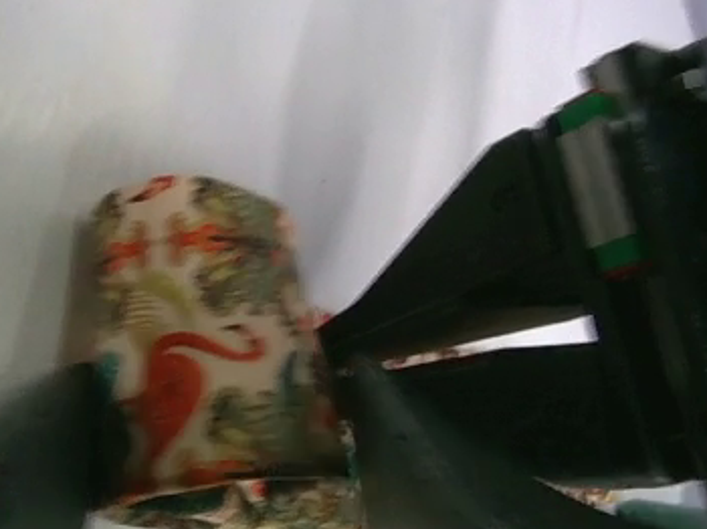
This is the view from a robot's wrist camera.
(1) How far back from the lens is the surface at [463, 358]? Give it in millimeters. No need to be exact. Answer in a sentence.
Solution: From the lens, the surface at [463, 358] is about 151 millimetres away.
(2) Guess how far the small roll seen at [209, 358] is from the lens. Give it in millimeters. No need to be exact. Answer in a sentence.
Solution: The distance between the lens and the small roll seen at [209, 358] is 127 millimetres.
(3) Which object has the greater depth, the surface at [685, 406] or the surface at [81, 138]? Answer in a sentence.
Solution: Out of the surface at [685, 406] and the surface at [81, 138], the one further from the camera is the surface at [81, 138].
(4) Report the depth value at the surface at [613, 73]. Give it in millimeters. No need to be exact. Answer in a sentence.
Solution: In camera coordinates, the surface at [613, 73] has a depth of 130 millimetres.
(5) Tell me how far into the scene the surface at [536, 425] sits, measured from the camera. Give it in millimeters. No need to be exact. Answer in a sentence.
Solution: The distance from the camera to the surface at [536, 425] is 135 millimetres.
